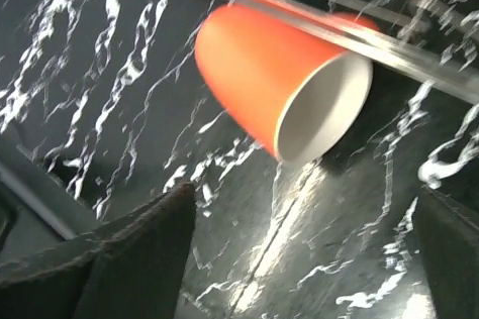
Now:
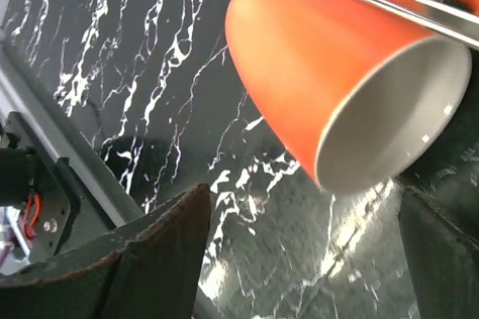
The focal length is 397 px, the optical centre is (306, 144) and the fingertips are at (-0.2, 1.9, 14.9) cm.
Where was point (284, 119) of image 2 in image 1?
[251, 108]
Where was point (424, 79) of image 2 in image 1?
[342, 83]
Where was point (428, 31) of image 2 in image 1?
[345, 50]
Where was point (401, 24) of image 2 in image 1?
[329, 47]
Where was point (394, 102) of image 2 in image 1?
[322, 100]
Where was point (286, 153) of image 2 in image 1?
[237, 147]
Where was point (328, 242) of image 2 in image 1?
[273, 213]
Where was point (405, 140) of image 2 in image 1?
[330, 128]
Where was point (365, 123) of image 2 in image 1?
[304, 113]
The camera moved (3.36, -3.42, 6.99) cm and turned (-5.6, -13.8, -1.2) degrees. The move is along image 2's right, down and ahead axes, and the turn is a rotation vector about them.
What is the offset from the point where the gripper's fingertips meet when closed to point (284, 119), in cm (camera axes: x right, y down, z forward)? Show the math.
Match in image 1: (251, 108)
Lens distortion: small
Without the rotation = (251, 108) rotated by (5.6, 13.8, 1.2) degrees = (348, 68)
Shift in x = 348 - 284 = 64 px
Pixels from centre = 348 - 306 = 42 px
Depth = (focal length × move right - pixels from centre × move ahead) / shift = (397 × 3.36 - 42 × 6.99) / 64 = (1333.92 - 293.58) / 64 = 1040.34 / 64 = 16.3 cm
Right of the camera = (x - centre x) × depth / focal length = (284 - 306) × 16.3 / 397 = -0.9 cm
Down from the camera = (y - centre y) × depth / focal length = (119 - 144) × 16.3 / 397 = -1.0 cm
From the fingertips = (right, down, depth) - fingertips = (-0.9, -1.0, 16.3) - (-0.2, 1.9, 14.9) = (-0.7, -2.9, 1.4) cm
Between the fingers? no
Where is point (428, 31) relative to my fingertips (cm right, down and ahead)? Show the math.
Match in image 1: (345, 50)
Lens distortion: small
Without the rotation = (345, 50) rotated by (5.6, 13.8, 1.2) degrees = (451, 3)
Shift in y = 3 - 31 = -28 px
Pixels from centre = 3 - 144 = -141 px
Depth = (focal length × move down - pixels from centre × move ahead) / shift = (397 × (-3.42) - (-141) × 6.99) / (-28) = (-1357.74 - (-985.59)) / (-28) = -372.15 / (-28) = 13.3 cm
Right of the camera = (x - centre x) × depth / focal length = (428 - 306) × 13.3 / 397 = 4.1 cm
Down from the camera = (y - centre y) × depth / focal length = (31 - 144) × 13.3 / 397 = -3.8 cm
From the fingertips = (right, down, depth) - fingertips = (4.1, -3.8, 13.3) - (-0.2, 1.9, 14.9) = (4.3, -5.7, -1.6) cm
Between the fingers? no
